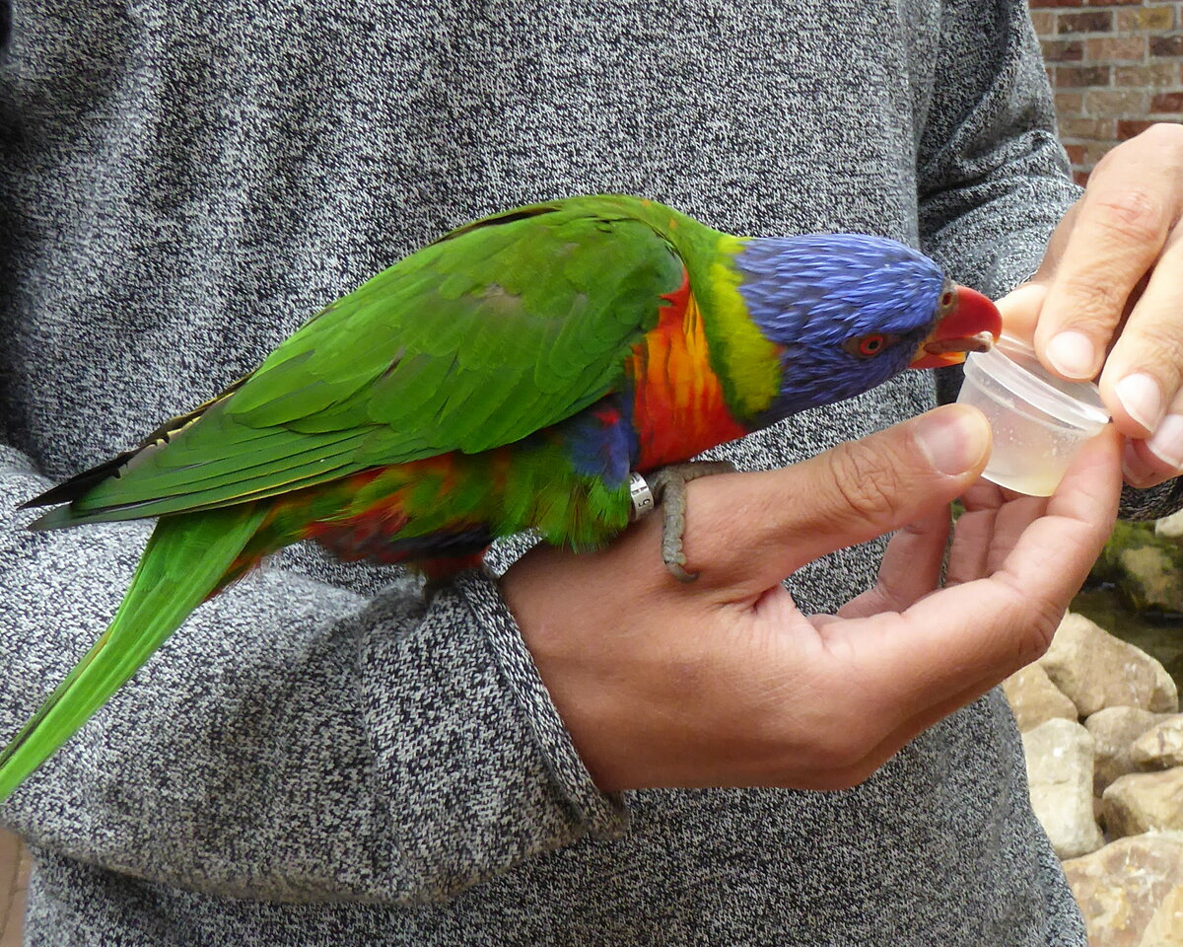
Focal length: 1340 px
required jaw opening for the small plastic cup at <1029, 415> - 42 millimetres.
the small plastic cup at <1029, 415> camera depth - 380 millimetres.
